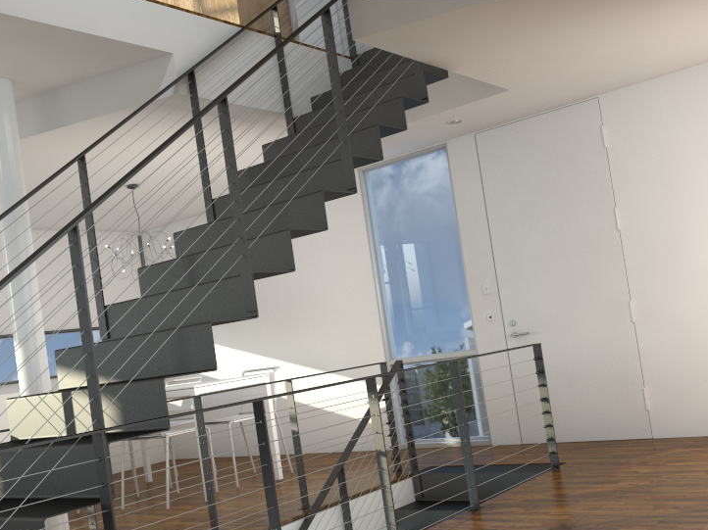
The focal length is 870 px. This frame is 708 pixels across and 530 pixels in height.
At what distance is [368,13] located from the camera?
3938mm

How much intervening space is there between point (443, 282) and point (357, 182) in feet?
3.48

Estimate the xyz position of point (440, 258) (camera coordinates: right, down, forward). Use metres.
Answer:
(0.64, -0.05, 6.46)

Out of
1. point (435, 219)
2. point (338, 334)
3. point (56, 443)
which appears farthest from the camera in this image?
point (338, 334)

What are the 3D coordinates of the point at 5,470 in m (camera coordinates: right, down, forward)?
(-1.18, 0.69, 2.85)

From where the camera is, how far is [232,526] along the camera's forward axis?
4418mm

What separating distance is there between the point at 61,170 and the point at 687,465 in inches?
132

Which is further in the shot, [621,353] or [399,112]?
[621,353]

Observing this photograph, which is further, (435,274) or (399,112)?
(435,274)

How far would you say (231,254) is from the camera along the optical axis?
11.7 ft

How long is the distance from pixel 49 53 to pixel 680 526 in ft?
11.2

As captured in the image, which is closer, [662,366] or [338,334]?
[662,366]

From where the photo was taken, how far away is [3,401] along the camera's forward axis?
484 cm

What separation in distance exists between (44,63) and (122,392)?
206 cm

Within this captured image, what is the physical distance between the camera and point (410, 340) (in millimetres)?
6621

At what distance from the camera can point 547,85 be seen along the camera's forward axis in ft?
17.3

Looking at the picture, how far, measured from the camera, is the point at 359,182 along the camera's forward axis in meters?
6.81

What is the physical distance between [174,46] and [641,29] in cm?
233

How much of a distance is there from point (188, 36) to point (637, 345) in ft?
10.9

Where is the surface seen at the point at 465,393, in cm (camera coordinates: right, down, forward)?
(81, 94, 638)

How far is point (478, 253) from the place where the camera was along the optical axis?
6.20 metres

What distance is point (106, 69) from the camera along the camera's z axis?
4.40 metres

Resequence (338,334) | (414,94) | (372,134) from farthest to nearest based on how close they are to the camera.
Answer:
(338,334)
(414,94)
(372,134)
